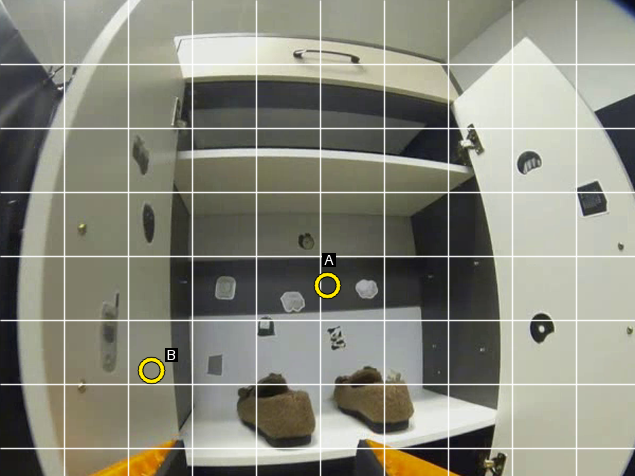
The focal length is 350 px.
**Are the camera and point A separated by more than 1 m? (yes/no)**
No

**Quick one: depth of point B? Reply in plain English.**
That's 0.250 m.

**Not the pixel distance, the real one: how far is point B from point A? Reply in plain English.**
Just about 0.434 m.

